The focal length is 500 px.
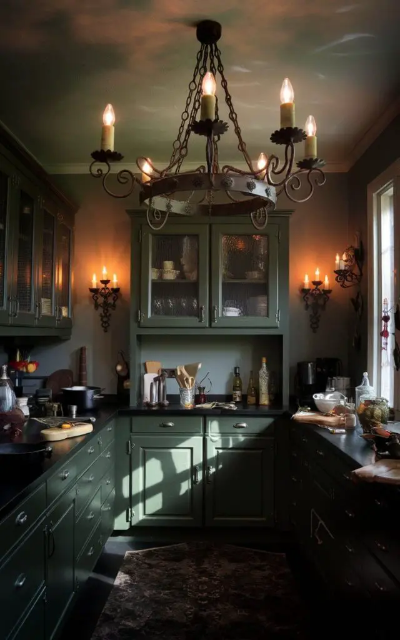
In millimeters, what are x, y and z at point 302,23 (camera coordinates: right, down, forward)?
(441, -1279, 2143)

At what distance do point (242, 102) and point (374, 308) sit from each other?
61.0 inches

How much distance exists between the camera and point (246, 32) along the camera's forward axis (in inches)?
86.4

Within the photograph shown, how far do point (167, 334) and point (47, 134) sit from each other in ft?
5.17

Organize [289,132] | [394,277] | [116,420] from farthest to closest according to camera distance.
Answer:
[116,420] → [394,277] → [289,132]

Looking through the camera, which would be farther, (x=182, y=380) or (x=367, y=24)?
(x=182, y=380)

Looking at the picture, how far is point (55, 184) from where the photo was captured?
11.9 feet

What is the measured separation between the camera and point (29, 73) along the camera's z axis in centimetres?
255

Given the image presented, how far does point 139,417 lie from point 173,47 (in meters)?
2.23

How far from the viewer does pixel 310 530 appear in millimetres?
2764

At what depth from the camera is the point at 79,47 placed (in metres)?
2.32

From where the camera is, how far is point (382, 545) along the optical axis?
1697mm

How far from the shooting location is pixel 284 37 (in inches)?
88.4

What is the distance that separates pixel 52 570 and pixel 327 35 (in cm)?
256

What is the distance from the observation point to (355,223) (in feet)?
12.0

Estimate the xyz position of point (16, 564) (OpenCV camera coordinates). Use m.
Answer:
(-0.58, 0.78, 1.58)

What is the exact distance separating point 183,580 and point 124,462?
863mm

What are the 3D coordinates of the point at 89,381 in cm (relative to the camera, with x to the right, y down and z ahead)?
(-87, 48, 391)

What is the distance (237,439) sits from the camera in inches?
132

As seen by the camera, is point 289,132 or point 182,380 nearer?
point 289,132

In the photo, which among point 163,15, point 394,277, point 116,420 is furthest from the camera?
point 116,420

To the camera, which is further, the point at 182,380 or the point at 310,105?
the point at 182,380

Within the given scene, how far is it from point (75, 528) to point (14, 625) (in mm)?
767
